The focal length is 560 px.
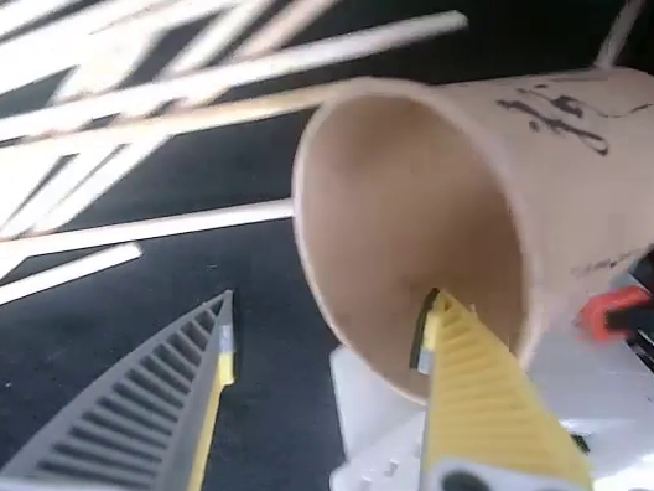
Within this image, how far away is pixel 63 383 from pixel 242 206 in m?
0.104

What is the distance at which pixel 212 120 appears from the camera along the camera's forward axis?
176 millimetres

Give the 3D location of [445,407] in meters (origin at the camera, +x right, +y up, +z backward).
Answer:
(0.020, -0.027, -0.097)

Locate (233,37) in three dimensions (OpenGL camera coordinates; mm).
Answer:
(-28, 62, -166)

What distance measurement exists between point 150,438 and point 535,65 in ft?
0.509

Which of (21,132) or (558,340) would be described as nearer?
(21,132)

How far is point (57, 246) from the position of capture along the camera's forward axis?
0.631 feet

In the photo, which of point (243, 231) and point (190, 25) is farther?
point (243, 231)

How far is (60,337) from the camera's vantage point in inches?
8.28

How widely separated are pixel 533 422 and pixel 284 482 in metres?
0.189

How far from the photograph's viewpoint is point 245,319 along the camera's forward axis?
21.3 cm

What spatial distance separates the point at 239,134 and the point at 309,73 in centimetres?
2.9

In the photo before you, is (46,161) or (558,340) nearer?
(46,161)

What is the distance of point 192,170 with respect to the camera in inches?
7.27

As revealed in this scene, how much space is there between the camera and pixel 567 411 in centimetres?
18.2

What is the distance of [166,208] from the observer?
19.1cm

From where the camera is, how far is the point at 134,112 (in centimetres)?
17.3
